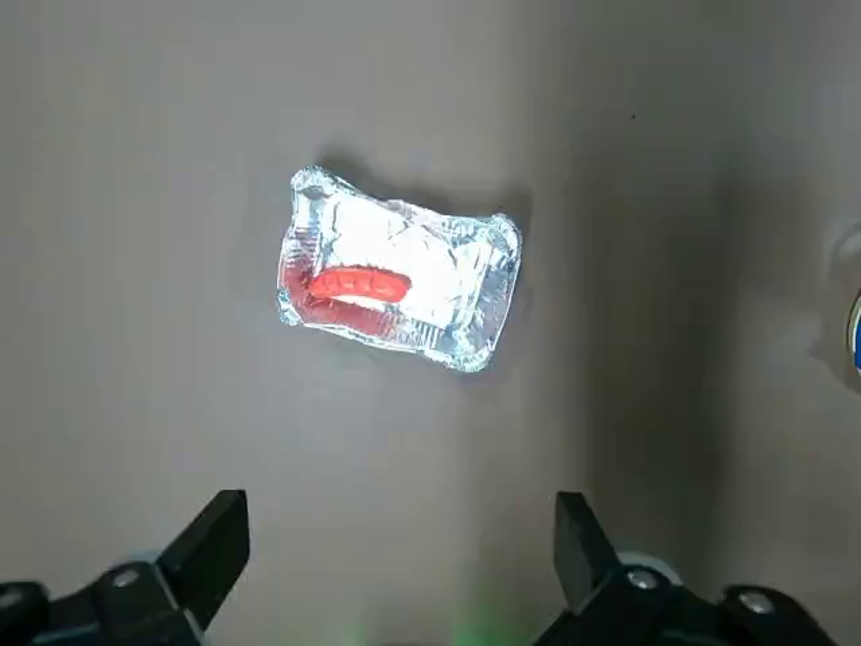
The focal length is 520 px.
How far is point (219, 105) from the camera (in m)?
0.509
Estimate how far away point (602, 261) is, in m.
0.534
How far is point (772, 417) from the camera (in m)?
0.570
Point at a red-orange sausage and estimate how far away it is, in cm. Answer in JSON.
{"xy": [384, 285], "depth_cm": 53.0}
